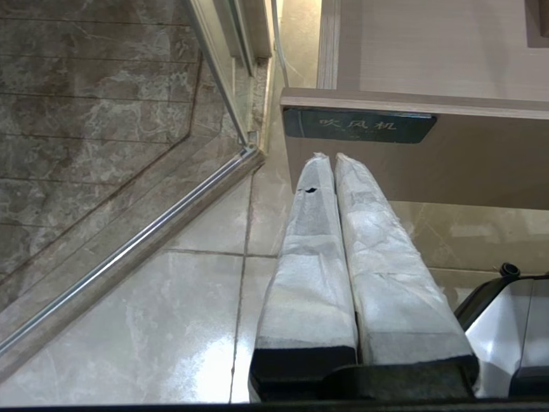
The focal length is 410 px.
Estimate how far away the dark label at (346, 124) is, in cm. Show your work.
Actual size ≈ 9.1 cm
Edges: (283, 121), (430, 129)
Size in the image = √((430 − 283)² + (129 − 121)²) = 147 px
Distance = focal length × actual size ÷ size in the image = 410 × 9.1 ÷ 147 = 25.4 cm
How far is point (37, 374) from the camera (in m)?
0.56
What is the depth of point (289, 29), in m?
0.71
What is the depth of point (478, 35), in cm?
45.0
